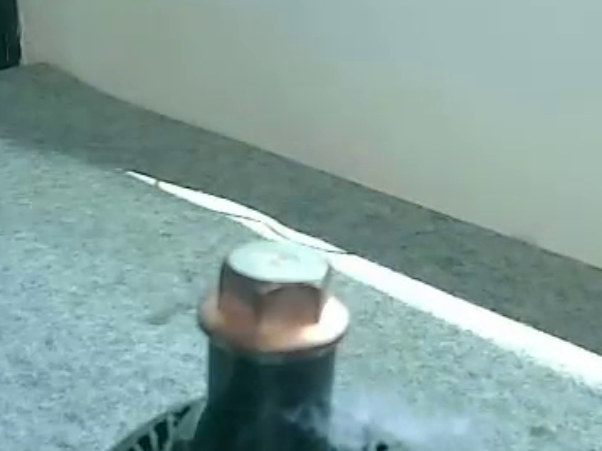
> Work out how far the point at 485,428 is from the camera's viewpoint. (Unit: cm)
About 32.6 centimetres
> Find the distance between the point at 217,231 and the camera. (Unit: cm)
About 47.8 centimetres
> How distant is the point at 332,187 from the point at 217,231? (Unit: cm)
About 11.2 centimetres
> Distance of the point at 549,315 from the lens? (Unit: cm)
About 41.6 centimetres
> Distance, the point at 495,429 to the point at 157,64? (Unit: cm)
About 46.0 centimetres
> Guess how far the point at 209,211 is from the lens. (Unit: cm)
About 50.3 centimetres
